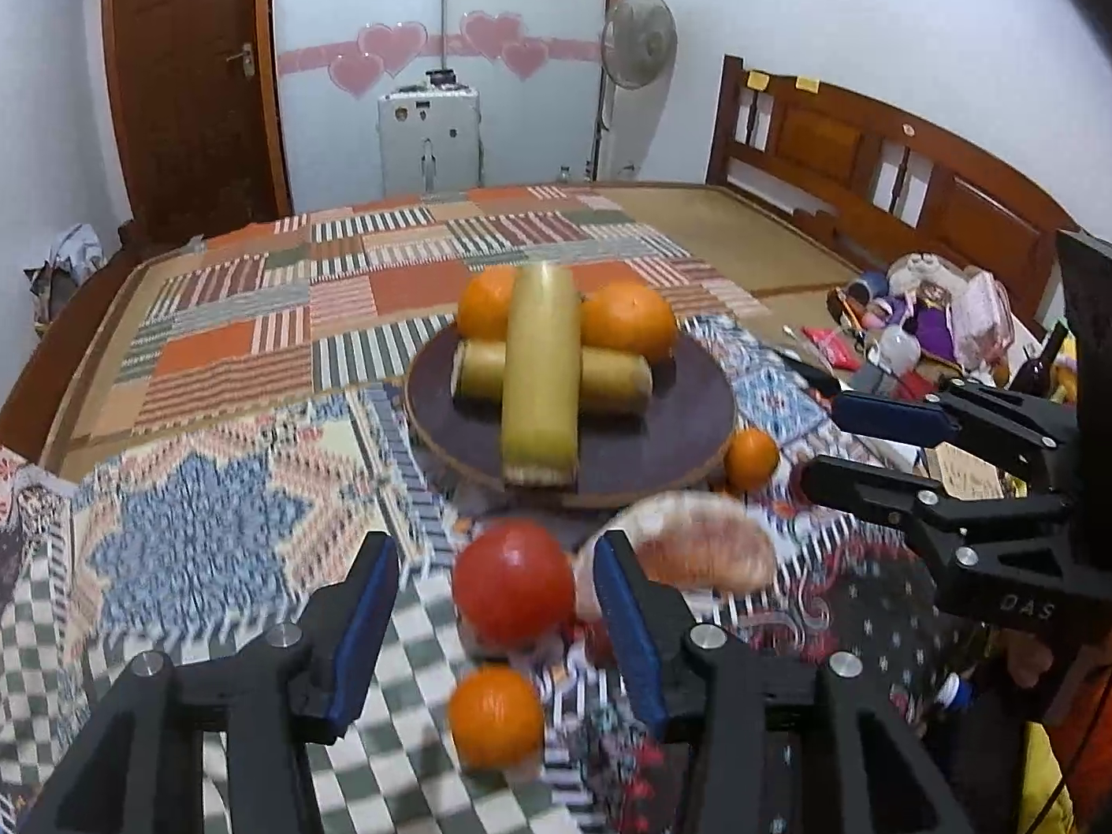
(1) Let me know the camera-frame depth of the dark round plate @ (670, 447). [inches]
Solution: Around 10.0 inches.
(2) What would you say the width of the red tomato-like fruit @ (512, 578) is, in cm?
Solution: Around 4.4 centimetres.
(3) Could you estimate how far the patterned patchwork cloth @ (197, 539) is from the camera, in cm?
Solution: Around 22.2 centimetres.
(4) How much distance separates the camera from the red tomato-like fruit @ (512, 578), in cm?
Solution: Around 16.2 centimetres.
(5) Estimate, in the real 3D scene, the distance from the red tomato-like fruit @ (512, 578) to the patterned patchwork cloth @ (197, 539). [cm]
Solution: Around 18.0 centimetres.
